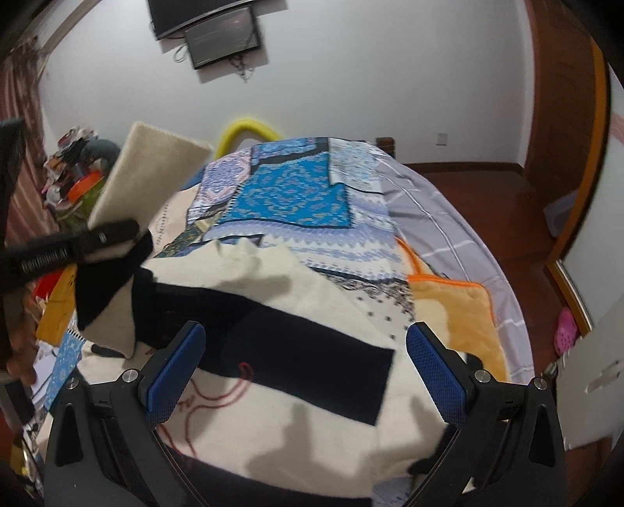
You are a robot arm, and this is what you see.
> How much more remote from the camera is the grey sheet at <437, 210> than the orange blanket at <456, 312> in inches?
5.9 inches
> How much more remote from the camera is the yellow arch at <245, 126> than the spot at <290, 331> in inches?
39.3 inches
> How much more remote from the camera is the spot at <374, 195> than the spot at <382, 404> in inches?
10.7 inches
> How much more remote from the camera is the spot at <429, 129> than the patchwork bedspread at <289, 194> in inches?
29.8 inches
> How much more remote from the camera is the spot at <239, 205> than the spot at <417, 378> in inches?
10.8 inches
